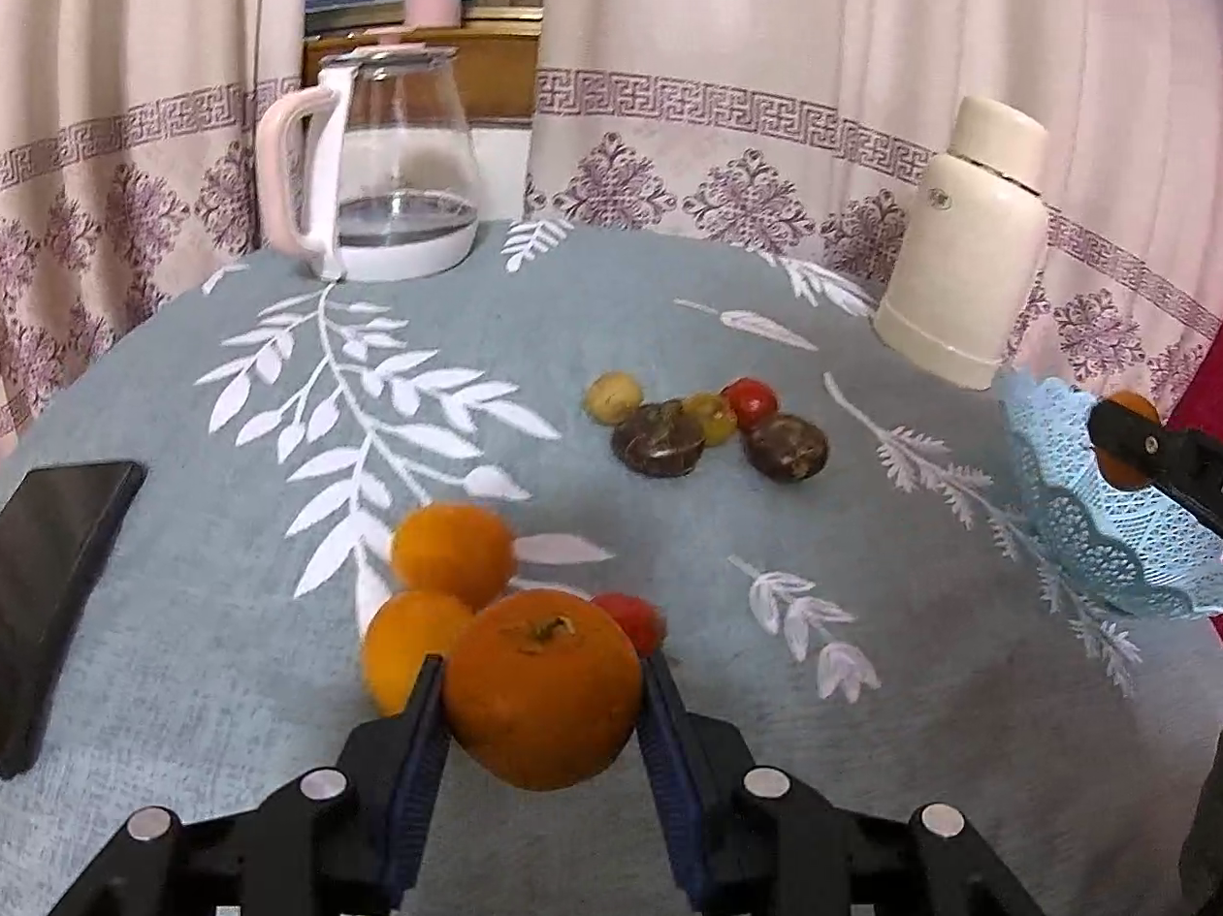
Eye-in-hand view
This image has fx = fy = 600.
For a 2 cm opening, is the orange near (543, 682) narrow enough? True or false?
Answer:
False.
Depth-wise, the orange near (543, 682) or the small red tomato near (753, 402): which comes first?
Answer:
orange
